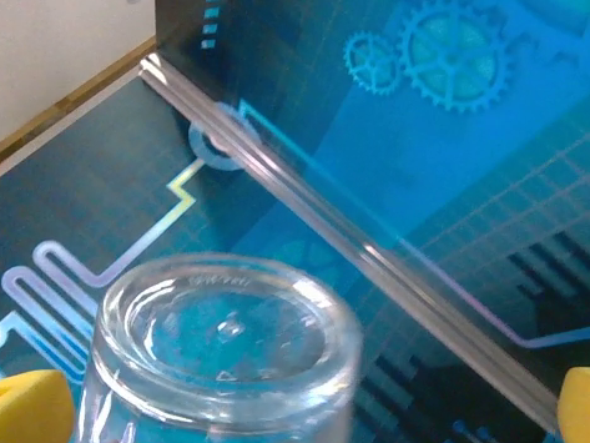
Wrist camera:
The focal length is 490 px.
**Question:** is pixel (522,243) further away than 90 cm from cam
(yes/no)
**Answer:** no

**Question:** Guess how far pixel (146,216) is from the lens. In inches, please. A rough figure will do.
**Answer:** It's 31 in away.

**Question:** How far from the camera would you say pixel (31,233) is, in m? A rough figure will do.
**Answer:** Somewhere near 0.74 m.

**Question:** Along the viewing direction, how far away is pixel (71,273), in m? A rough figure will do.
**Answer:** 0.73 m or so.

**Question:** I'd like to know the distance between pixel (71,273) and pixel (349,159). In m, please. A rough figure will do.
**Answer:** Close to 0.44 m.

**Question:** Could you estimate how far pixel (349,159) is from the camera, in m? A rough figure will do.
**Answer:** 0.71 m.

